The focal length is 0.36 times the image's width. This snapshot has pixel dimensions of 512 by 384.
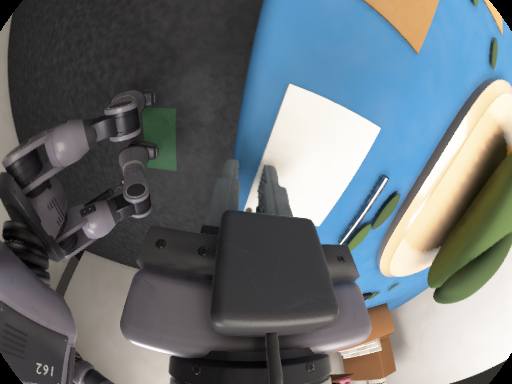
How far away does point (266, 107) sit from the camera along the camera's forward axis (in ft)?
0.44

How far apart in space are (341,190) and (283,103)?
11.4 cm

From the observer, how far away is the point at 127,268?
1.76 m

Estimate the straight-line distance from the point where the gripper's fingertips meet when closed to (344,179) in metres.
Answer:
0.10

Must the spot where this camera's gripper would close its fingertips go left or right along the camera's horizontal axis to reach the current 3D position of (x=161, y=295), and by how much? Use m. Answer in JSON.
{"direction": "left", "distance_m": 0.024}

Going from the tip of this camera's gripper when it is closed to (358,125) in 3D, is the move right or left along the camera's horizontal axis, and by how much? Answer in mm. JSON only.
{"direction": "right", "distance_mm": 99}

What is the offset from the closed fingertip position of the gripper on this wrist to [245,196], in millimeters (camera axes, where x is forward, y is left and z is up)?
(32, 5, -19)

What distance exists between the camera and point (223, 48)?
609mm

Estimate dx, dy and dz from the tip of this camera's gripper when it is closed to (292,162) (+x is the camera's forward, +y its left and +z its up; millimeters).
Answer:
(6, -40, 13)

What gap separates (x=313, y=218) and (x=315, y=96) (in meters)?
0.14

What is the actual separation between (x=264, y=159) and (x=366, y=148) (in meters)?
0.10

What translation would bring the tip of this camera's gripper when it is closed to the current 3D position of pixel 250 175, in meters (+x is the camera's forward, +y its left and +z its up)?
(0.016, -0.001, 0.002)

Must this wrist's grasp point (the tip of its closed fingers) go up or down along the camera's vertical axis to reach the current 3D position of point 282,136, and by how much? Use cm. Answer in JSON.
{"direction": "up", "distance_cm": 3.3}

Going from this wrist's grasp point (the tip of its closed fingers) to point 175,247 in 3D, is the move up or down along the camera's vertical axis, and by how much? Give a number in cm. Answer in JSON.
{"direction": "down", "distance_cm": 3.6}

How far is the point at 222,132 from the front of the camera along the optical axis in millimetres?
865

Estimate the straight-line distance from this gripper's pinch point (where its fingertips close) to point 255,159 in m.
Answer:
0.02

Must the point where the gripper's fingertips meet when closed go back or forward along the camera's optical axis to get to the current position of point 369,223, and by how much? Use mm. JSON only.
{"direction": "forward", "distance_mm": 70}

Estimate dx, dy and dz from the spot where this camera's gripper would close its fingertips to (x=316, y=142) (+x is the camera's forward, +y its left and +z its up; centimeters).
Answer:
(-0.6, -6.0, 3.0)

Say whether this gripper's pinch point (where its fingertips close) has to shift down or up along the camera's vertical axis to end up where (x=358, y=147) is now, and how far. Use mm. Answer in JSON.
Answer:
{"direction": "up", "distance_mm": 29}

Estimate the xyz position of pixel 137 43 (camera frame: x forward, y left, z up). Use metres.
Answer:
(0.528, 0.565, 0.708)
